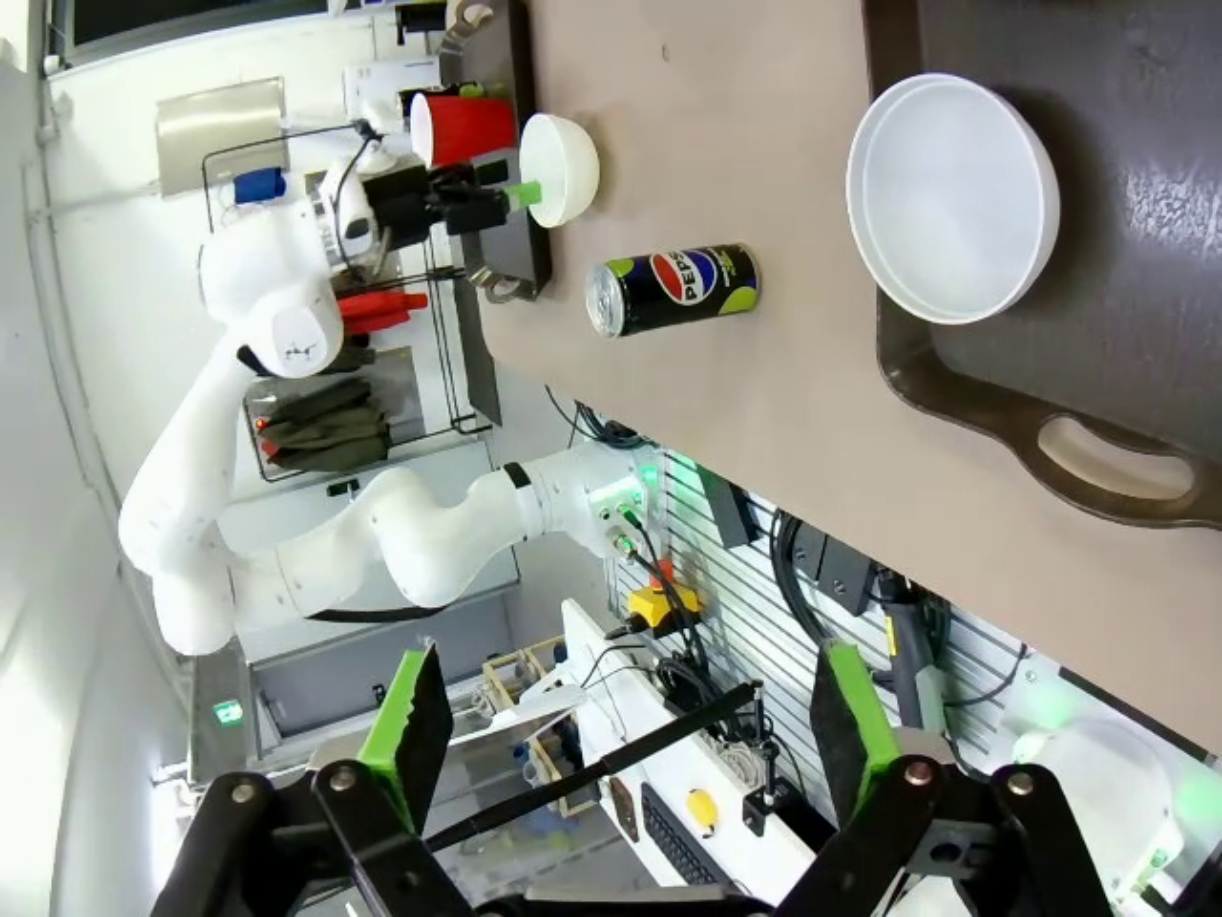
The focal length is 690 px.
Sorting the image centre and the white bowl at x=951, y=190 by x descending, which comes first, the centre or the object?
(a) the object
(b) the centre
a
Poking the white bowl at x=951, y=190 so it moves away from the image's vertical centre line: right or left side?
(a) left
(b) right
a
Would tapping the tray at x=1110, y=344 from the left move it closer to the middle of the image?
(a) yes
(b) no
b
